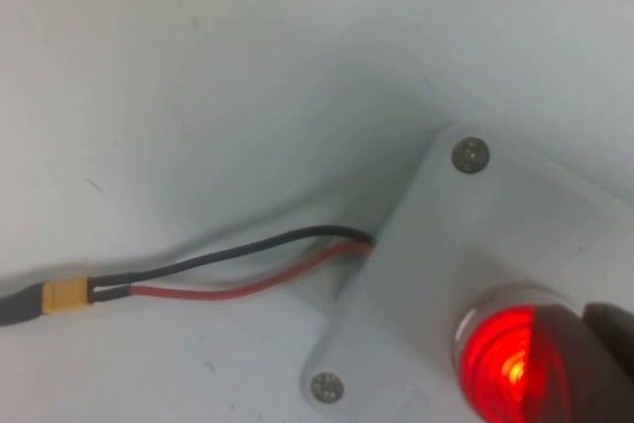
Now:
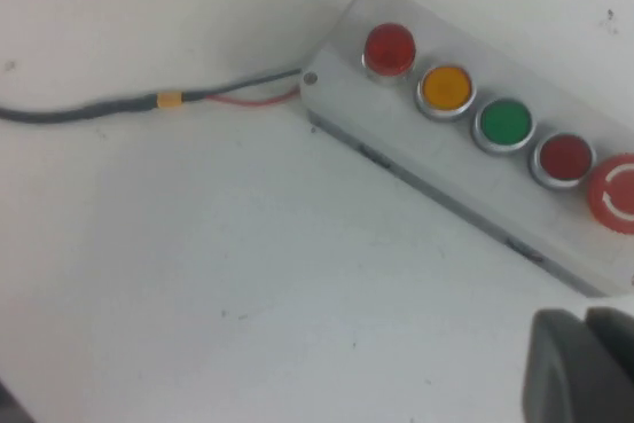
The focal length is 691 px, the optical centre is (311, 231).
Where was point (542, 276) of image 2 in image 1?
out of view
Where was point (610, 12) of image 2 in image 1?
out of view
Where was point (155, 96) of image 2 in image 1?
[39, 290]
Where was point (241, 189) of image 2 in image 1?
out of view
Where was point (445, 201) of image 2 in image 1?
out of view
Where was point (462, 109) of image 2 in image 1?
out of view
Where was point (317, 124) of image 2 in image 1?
hidden
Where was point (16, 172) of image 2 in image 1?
out of view
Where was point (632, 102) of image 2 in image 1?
out of view
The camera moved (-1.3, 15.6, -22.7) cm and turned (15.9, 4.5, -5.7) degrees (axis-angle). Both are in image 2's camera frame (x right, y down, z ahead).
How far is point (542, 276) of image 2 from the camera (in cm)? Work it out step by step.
Match in image 1: out of view, so can't triangulate
Depth: about 40.7 cm
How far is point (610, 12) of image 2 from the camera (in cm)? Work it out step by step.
Match in image 1: out of view, so can't triangulate
Depth: about 42.4 cm
